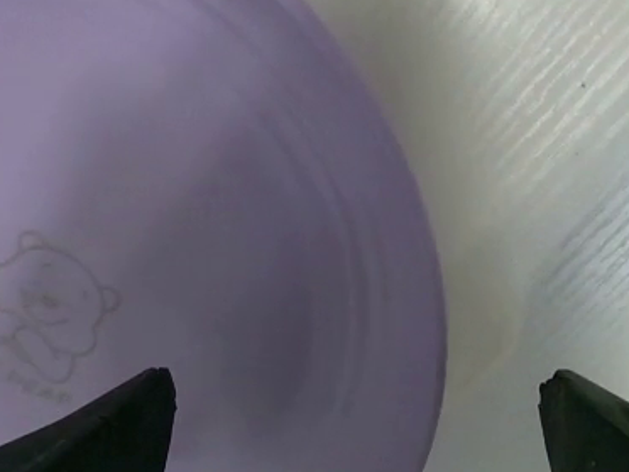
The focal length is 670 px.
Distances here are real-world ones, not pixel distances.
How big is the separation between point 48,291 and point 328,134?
8.1 centimetres

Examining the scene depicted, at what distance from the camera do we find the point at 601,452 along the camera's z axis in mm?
107

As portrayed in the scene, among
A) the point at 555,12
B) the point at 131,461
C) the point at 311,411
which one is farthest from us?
the point at 311,411

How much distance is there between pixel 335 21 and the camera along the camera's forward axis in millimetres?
146

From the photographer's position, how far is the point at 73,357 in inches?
6.83

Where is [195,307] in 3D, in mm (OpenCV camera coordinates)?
(-29, 18, 165)

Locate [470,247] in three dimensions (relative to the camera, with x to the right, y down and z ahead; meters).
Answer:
(0.038, 0.003, 0.159)

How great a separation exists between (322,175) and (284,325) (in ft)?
0.127

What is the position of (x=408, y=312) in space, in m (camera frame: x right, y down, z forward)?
(0.022, 0.018, 0.152)

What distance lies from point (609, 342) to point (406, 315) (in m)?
0.055

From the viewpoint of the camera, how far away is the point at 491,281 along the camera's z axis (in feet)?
0.528

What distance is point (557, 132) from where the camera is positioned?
0.149 m

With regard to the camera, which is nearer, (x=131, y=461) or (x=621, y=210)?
(x=131, y=461)

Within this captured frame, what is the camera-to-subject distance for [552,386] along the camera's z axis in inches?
5.42

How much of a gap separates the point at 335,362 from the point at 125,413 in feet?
0.186

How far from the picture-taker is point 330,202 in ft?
0.496

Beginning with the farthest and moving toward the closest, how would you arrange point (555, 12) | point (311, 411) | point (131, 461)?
point (311, 411)
point (555, 12)
point (131, 461)

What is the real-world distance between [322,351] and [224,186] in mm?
46

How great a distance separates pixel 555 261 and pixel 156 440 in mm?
100

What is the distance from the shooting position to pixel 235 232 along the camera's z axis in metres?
0.158

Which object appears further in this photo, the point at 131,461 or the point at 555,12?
the point at 555,12

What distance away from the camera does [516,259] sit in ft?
0.520
